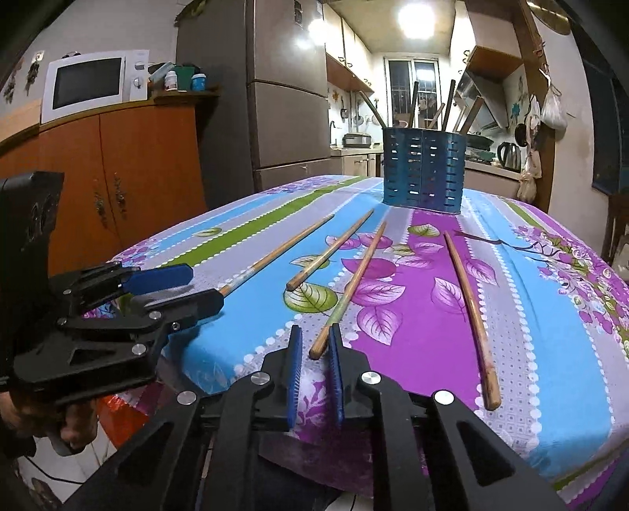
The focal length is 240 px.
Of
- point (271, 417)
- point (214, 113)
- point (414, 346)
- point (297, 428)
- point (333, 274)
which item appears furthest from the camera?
point (214, 113)

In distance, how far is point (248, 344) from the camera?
0.131 m

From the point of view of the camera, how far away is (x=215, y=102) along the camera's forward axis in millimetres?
777

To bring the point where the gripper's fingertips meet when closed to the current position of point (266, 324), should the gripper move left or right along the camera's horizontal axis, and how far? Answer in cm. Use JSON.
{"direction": "left", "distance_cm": 3.0}

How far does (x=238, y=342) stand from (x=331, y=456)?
8.3 cm

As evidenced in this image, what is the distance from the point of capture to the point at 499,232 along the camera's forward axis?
0.898ft

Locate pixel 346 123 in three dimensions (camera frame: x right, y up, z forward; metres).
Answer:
(0.441, 1.949, 2.839)

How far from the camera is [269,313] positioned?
0.157 meters

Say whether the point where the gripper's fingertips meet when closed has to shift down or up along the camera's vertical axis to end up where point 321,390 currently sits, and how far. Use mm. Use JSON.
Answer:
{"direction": "down", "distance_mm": 20}

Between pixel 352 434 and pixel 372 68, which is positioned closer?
pixel 352 434

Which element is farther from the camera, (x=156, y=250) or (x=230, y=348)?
(x=156, y=250)

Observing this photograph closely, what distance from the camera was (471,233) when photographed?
0.270 metres

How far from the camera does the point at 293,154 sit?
3.082 ft

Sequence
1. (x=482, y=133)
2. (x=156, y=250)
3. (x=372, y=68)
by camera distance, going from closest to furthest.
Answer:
(x=156, y=250), (x=482, y=133), (x=372, y=68)

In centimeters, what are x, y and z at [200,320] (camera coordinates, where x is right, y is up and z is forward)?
(-7.1, -3.3, 13.8)

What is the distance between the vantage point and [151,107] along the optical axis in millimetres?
560

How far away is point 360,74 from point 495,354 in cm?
294.1

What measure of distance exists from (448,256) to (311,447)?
0.692ft

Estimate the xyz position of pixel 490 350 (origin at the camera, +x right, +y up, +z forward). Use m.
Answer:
(0.103, -0.048, 0.107)

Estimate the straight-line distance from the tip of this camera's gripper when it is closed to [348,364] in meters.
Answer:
0.040

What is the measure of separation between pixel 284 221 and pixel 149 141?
2.296ft

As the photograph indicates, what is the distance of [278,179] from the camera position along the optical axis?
2.958 feet

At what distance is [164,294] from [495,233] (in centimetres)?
40.1

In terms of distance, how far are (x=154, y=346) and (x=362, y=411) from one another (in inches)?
3.54

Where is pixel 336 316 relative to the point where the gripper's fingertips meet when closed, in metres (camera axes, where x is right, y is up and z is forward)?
(0.013, 0.007, 0.017)

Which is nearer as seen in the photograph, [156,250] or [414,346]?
[414,346]

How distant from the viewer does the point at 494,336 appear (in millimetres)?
116
